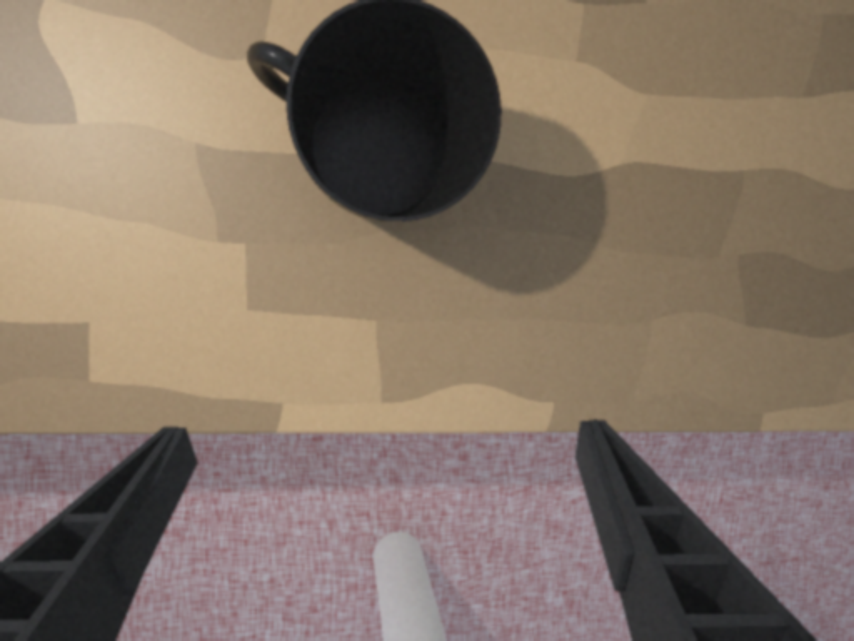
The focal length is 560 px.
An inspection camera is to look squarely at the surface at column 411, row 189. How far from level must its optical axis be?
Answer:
90°
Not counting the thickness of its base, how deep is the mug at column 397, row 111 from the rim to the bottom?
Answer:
10.2cm
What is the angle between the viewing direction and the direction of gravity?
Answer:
12°
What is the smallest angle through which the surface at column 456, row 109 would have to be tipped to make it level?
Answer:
86°
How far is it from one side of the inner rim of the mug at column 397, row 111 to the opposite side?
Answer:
9.2cm
